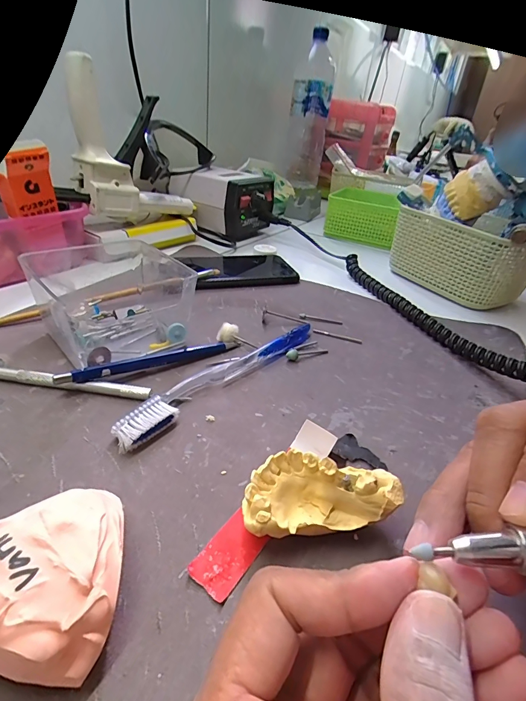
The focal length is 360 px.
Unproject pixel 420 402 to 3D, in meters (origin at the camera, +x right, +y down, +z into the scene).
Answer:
(0.116, 0.038, 0.268)

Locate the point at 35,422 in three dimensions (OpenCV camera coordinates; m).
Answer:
(-0.133, 0.042, 0.213)

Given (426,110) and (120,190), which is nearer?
(120,190)

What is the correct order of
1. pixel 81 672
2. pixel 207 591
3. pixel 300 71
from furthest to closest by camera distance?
pixel 300 71
pixel 207 591
pixel 81 672

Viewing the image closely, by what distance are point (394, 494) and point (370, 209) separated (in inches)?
20.21

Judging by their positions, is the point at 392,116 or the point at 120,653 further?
the point at 392,116

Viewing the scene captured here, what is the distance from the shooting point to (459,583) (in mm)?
103

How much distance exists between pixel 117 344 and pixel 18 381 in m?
0.067

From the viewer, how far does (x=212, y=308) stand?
0.358 metres

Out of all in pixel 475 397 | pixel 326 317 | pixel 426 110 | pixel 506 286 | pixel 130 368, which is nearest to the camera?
pixel 130 368

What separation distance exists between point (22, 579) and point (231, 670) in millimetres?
77

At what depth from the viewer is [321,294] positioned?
0.410 metres

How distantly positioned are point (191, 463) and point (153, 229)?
0.360 m

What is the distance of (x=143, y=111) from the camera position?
43.5cm

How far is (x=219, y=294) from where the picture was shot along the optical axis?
15.02 inches

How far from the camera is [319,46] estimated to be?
72.3cm

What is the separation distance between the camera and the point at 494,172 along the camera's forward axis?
0.370m

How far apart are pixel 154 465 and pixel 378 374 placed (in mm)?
182

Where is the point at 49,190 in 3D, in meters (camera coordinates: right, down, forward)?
(-0.203, -0.152, 0.347)

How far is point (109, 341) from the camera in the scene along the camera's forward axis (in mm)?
277

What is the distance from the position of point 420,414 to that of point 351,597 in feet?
0.598

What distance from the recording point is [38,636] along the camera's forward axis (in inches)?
4.37
